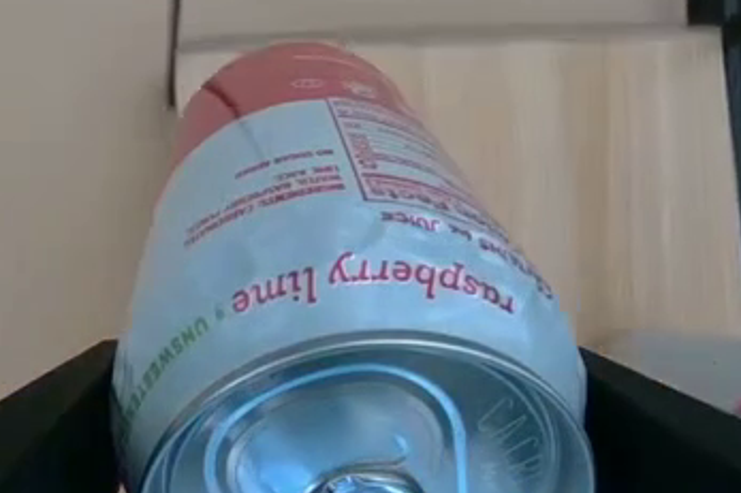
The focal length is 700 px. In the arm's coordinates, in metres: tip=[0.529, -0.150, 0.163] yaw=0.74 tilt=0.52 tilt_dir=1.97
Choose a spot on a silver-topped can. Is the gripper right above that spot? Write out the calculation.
Silver-topped can: pixel (351, 380)
Going straight down, the gripper lands at: (347, 372)
Gap right in the picture ≈ -0.010 m
Gap up in the picture ≈ 0.001 m
Picture right, in the arm's axes = (cos(yaw), sin(yaw)) = (cos(0.74), sin(0.74)) = (0.738, 0.674)
Picture up, in the arm's axes = (-sin(yaw), cos(yaw)) = (-0.674, 0.738)
Move = gap right × picture right + gap up × picture up = -0.010 × (0.738, 0.674) + 0.001 × (-0.674, 0.738) = (-0.008, -0.006) m
New position = tip + move = (0.529, -0.150) + (-0.008, -0.006) = (0.521, -0.156) m
Distance to move = √((-0.008)² + (-0.006)²) = 0.010 m
Lined up (within 0.02 m)? 0.010 < 0.02, so yes
